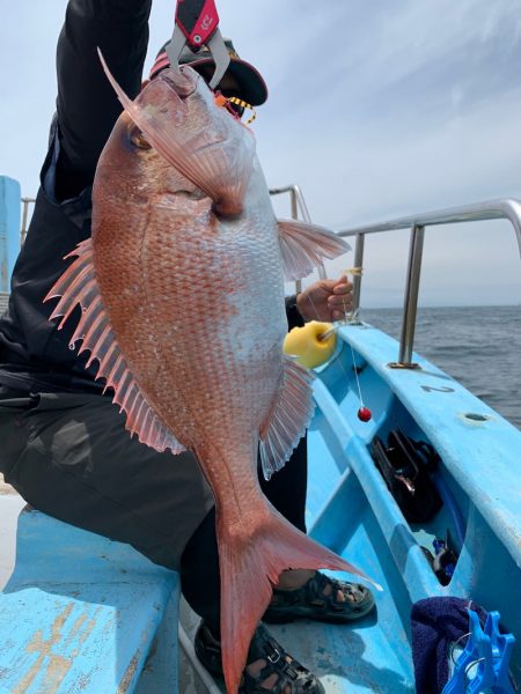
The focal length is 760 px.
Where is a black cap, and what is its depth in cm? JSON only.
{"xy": [235, 69], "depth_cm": 152.4}
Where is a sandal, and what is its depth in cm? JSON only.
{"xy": [259, 655], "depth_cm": 135.0}
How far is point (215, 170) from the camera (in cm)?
113.1
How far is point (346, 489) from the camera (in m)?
1.896
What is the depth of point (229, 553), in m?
1.135
